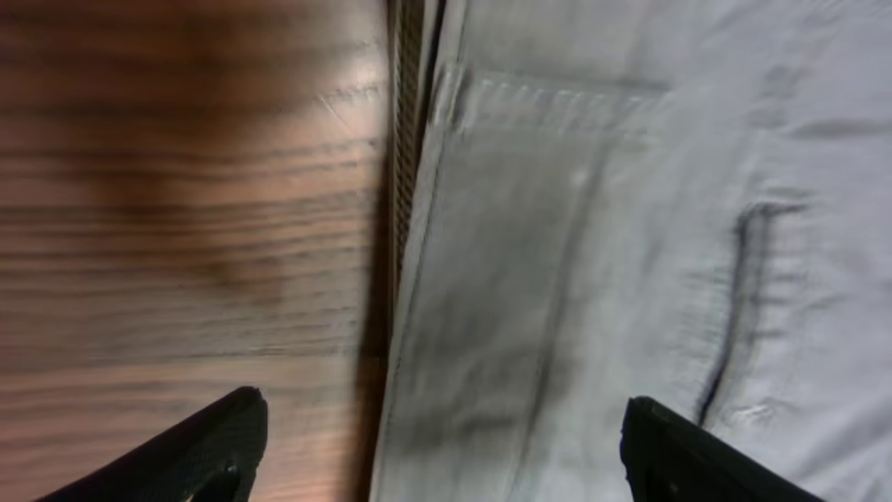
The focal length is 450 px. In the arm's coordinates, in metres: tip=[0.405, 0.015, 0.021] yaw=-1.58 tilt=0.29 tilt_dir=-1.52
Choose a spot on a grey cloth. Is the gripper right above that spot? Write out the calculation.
Grey cloth: pixel (648, 251)
Where the gripper would land: (410, 327)
Error right in the image ~ 0.074 m
Error up in the image ~ 0.014 m
Image right, in the arm's axes = (cos(yaw), sin(yaw)) = (cos(-1.58), sin(-1.58)) = (-0.009, -1.000)
Image up, in the arm's axes = (-sin(yaw), cos(yaw)) = (1.000, -0.009)
Move = error right * image right + error up * image up = 0.074 * (-0.009, -1.000) + 0.014 * (1.000, -0.009) = (0.013, -0.074) m
New position = tip + move = (0.405, 0.015) + (0.013, -0.074) = (0.418, -0.059) m
Length of the move = sqrt(0.013**2 + (-0.074)**2) = 0.075 m
Lined up (within 0.02 m)? 0.075 >= 0.02, so no
